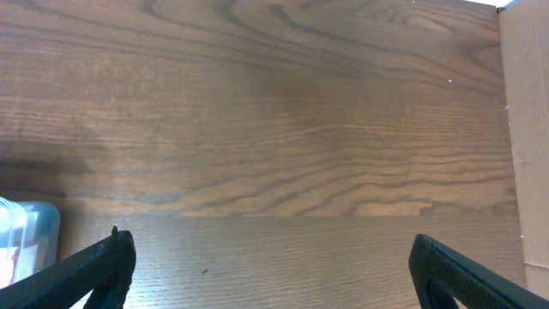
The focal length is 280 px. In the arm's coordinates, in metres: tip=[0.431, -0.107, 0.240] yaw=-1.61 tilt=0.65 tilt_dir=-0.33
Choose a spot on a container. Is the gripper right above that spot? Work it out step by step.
Container: pixel (29, 218)
Going straight down, the gripper lands at: (228, 220)
Gap right in the image: about -0.177 m
Gap up in the image: about 0.004 m
Image right, in the arm's axes = (cos(yaw), sin(yaw)) = (cos(-1.61), sin(-1.61)) = (-0.039, -0.999)
Image up, in the arm's axes = (-sin(yaw), cos(yaw)) = (0.999, -0.039)
Move = gap right * image right + gap up * image up = -0.177 * (-0.039, -0.999) + 0.004 * (0.999, -0.039) = (0.011, 0.177) m
Target = tip + move = (0.431, -0.107) + (0.011, 0.177) = (0.442, 0.070) m
Distance to move = sqrt(0.011^2 + 0.177^2) = 0.177 m
Lined up (within 0.02 m)? 0.177 >= 0.02, so no
